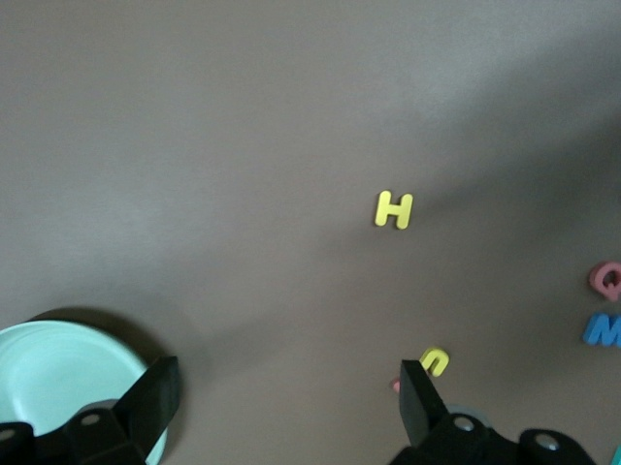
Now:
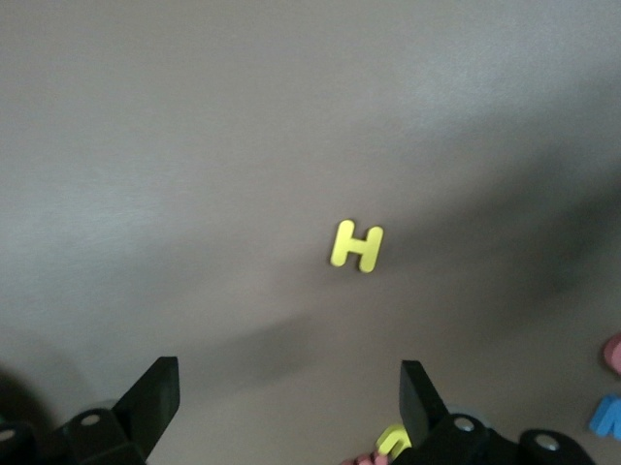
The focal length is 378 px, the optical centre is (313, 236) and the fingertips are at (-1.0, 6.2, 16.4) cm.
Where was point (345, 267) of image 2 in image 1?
[386, 226]
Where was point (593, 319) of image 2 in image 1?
[581, 252]
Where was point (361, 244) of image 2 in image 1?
[397, 208]
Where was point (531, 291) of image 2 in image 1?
[532, 232]
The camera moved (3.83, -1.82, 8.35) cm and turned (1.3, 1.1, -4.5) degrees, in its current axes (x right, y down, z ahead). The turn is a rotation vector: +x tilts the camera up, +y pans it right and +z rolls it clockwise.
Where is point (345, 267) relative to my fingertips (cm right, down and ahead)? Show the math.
In image 1: (386, 226)
Lens distortion: small
With the camera's turn undone = (386, 226) rotated by (-1.3, -1.1, 4.5) degrees = (379, 240)
Disparity in x = 379 - 345 = 34 px
Pixels from centre = 379 - 313 = 66 px
Depth = (focal length × move right - pixels from centre × move ahead) / disparity = (378 × 3.83 - 66 × 8.35) / 34 = (1447.74 - 551.1) / 34 = 896.64 / 34 = 26.4 cm
Right of the camera = (x - centre x) × depth / focal length = (345 - 313) × 26.4 / 378 = 2.2 cm
Down from the camera = (y - centre y) × depth / focal length = (267 - 236) × 26.4 / 378 = 2.2 cm
Offset = (right, down, depth) - fingertips = (2.2, 2.2, 26.4) - (-1.0, 6.2, 16.4) = (3.2, -4.0, 10.0) cm
Would closing now pinch that exact spot? no
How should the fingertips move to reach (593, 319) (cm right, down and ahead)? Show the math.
In image 1: (581, 252)
Lens distortion: small
With the camera's turn undone = (581, 252) rotated by (-1.3, -1.1, 4.5) degrees = (568, 281)
Disparity in y = 281 - 319 = -38 px
Pixels from centre = 281 - 236 = 45 px
Depth = (focal length × move down - pixels from centre × move ahead) / disparity = (378 × (-1.82) - 45 × 8.35) / (-38) = (-687.96 - 375.75) / (-38) = -1063.71 / (-38) = 28.0 cm
Right of the camera ≈ 21.0 cm
Down from the camera ≈ 6.2 cm
Offset = (right, down, depth) - fingertips = (21.0, 6.2, 28.0) - (-1.0, 6.2, 16.4) = (22.0, 0.0, 11.6) cm
Would closing now pinch that exact spot? no
